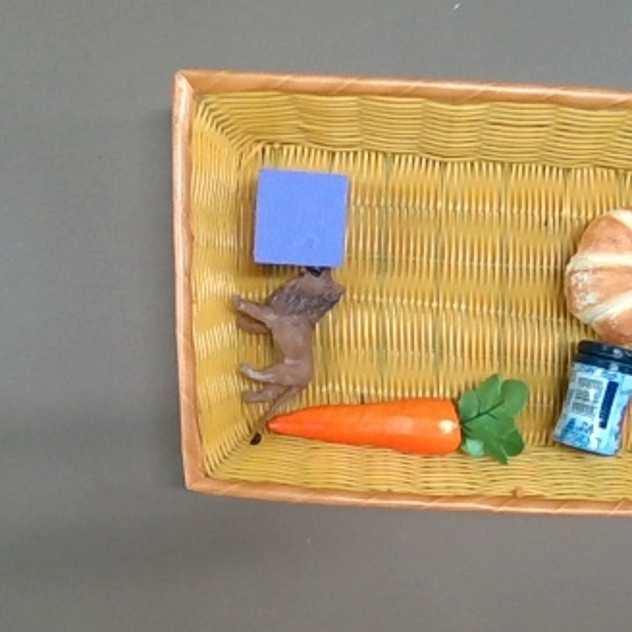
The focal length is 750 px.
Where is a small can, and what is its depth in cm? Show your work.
Location: (604, 384)
Endpoints: (583, 450), (613, 345)
Span in the image = √((613 - 583)² + (450 - 345)²) = 109 px
True span ≈ 7.9 cm
Distance from the camera = focal length × true span / span in the image = 750 × 7.9 / 109 = 54.4 cm
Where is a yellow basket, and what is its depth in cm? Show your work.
Location: (478, 182)
Endpoints: (451, 508), (470, 83)
Span in the image = √((470 - 451)² + (508 - 83)²) = 425 px
True span ≈ 28.4 cm
Distance from the camera = focal length × true span / span in the image = 750 × 28.4 / 425 = 50.1 cm
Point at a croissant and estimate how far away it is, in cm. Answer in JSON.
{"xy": [611, 295], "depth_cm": 52.1}
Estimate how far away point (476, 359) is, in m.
0.571
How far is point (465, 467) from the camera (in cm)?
55.3
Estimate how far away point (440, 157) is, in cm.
54.7
